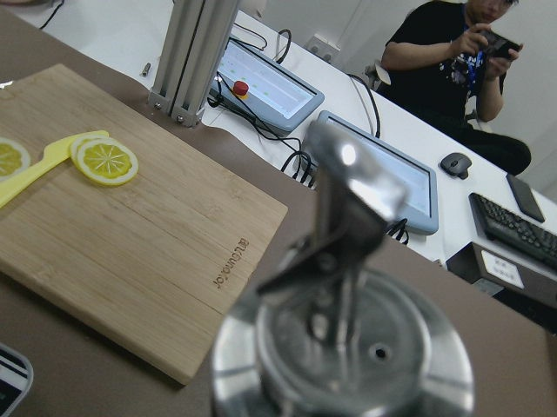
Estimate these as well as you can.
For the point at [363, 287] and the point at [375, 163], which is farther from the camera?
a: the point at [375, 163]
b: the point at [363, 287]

b

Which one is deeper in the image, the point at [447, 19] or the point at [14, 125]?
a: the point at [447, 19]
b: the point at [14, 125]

a

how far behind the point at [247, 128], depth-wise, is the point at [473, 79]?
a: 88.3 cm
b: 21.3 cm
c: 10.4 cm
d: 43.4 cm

a

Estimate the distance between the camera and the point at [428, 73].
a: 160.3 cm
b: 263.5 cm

a

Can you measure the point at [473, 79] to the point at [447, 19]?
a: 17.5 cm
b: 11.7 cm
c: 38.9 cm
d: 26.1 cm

d

